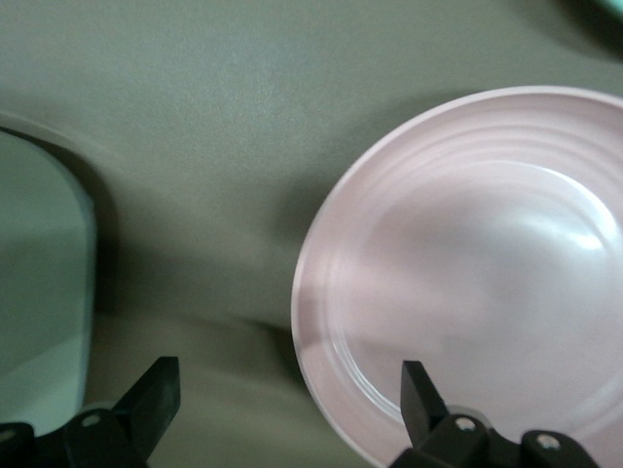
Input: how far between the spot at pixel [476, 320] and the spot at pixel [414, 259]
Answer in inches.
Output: Approximately 1.8 inches
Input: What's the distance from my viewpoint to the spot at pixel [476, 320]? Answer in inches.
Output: Approximately 7.5 inches
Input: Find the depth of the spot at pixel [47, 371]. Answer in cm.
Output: Approximately 16.5 centimetres
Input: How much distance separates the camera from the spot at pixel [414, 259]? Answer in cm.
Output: Approximately 18.7 centimetres
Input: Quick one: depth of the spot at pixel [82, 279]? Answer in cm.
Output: Approximately 17.5 centimetres
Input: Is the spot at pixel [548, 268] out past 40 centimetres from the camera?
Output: No
